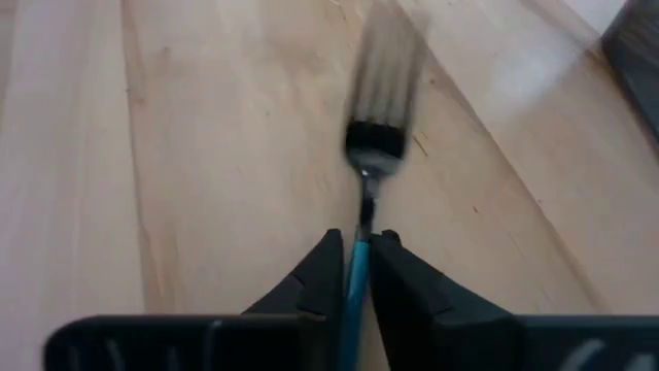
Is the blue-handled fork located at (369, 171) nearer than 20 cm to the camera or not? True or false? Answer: True
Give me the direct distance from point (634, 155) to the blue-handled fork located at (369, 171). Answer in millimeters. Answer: 100 mm
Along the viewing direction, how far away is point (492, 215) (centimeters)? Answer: 10.4 cm
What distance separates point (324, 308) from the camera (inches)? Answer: 2.4 in
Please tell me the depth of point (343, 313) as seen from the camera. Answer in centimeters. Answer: 8.6 cm
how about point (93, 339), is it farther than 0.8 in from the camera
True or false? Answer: True
